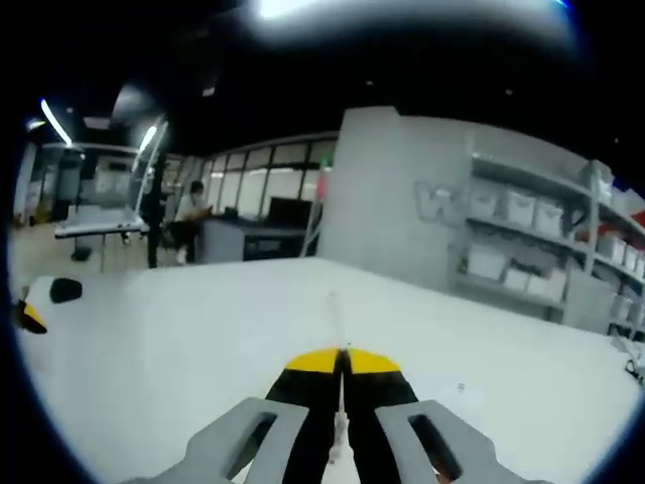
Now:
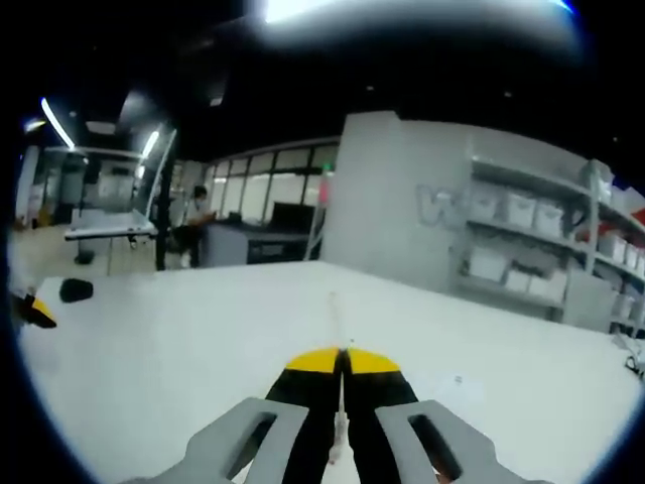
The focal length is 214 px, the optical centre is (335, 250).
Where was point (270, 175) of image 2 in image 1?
[267, 170]
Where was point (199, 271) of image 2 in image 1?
[193, 268]
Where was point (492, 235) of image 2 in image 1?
[491, 233]
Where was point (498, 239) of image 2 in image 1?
[497, 237]
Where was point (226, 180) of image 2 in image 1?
[223, 175]
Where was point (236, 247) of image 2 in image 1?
[232, 243]
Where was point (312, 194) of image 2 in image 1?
[310, 189]
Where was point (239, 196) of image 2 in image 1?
[236, 191]
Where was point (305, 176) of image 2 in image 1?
[303, 171]
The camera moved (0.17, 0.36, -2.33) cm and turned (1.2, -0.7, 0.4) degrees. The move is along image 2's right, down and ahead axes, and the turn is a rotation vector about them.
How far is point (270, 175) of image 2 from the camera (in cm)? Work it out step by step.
Same point in image 1: (267, 170)
Lens distortion: too large to triangulate
Depth by eye: about 416.9 cm
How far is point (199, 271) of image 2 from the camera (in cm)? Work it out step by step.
Same point in image 1: (193, 268)
Lens distortion: too large to triangulate
Depth by eye: about 57.7 cm
